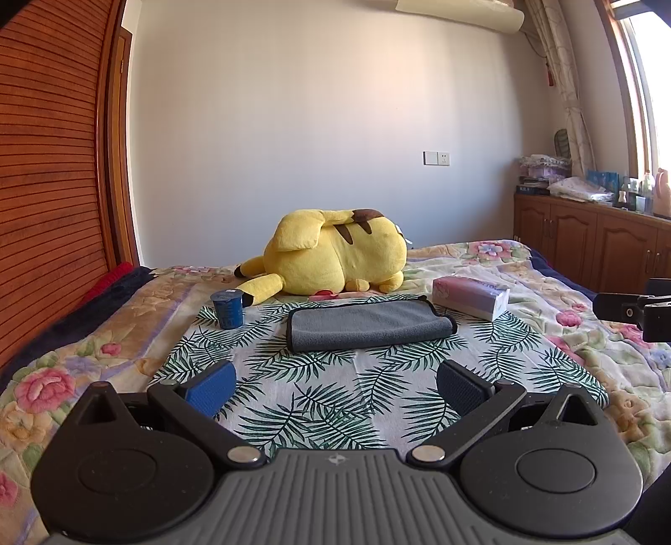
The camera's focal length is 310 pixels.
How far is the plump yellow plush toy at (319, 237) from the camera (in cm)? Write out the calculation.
Actual span: about 22.0 cm
Endpoints: (317, 209), (324, 290)
Span in pixels = sqrt((324 - 317)^2 + (290 - 209)^2) = 81 px
Distance from the camera = focal length * actual span / span in pixels = 310 * 22.0 / 81 = 84.2 cm
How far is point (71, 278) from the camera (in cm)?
60.2
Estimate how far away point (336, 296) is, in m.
0.797
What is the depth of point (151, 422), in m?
0.082
